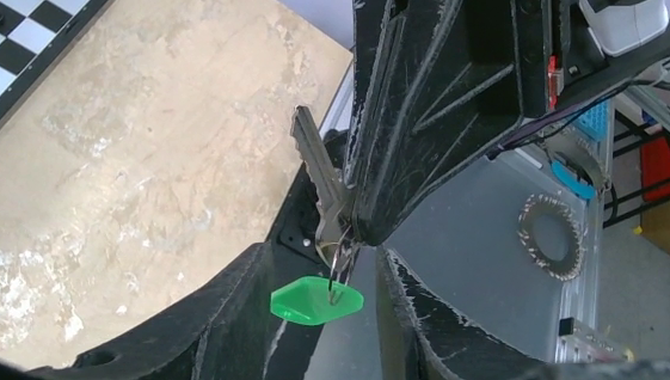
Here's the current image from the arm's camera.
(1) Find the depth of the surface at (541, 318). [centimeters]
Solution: 84.6
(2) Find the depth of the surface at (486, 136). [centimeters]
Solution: 18.4
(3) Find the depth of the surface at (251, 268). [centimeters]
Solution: 11.9
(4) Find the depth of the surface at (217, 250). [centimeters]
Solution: 63.1
